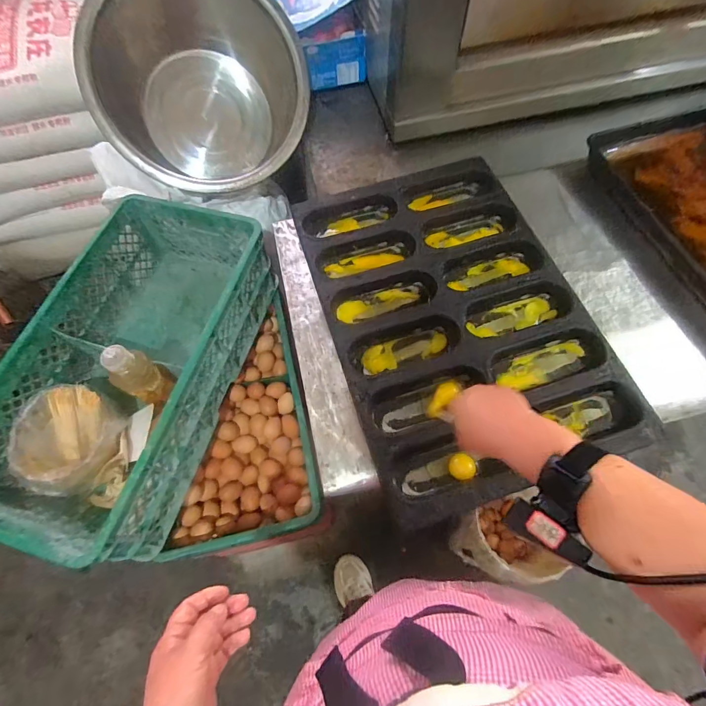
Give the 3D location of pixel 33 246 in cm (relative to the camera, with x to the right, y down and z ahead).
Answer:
(-130.4, -43.6, 160.7)

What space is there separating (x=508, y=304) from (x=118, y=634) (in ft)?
4.647

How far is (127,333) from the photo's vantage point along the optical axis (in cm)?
90.4

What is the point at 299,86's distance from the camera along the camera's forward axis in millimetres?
865

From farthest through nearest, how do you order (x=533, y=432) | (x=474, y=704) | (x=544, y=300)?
(x=544, y=300)
(x=533, y=432)
(x=474, y=704)

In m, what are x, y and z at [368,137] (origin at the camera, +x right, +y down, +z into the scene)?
(0.035, -0.507, 0.925)

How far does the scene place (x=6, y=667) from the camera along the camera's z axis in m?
1.104

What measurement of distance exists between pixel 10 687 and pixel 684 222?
6.518 ft

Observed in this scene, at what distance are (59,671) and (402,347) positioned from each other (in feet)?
4.244

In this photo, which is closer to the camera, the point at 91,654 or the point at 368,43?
the point at 368,43

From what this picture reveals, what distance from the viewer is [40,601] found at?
3.885 feet

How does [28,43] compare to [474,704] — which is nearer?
[474,704]

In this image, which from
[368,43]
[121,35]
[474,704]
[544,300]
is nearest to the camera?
[474,704]

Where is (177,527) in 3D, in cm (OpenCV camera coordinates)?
(-34.6, 34.4, 77.7)

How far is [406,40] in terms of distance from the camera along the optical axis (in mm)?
731

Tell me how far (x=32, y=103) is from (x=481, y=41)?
4.225 feet

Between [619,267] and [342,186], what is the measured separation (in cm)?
57.6

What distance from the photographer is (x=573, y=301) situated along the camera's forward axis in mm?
636

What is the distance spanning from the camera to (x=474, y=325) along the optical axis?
66.4 cm

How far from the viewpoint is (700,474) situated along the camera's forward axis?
48.12 inches

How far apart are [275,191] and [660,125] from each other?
91.8cm

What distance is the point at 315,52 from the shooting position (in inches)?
35.53

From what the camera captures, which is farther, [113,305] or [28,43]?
[28,43]
